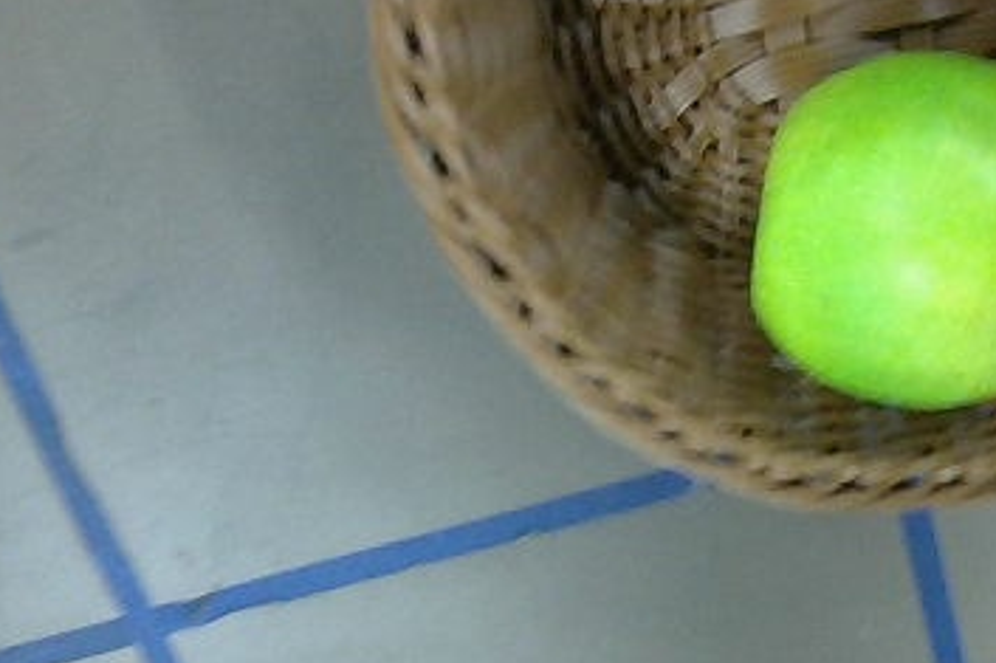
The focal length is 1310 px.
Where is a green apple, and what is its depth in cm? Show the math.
Location: (924, 176)
Edges: (882, 403), (951, 54)
Span in the image = sqrt((951 - 882)^2 + (403 - 54)^2) = 356 px
Physical span: about 7.8 cm
Depth = focal length * physical span / span in the image = 1310 * 7.8 / 356 = 28.7 cm
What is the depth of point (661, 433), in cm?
31.5
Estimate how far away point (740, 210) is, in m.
0.351
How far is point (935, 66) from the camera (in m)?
0.285
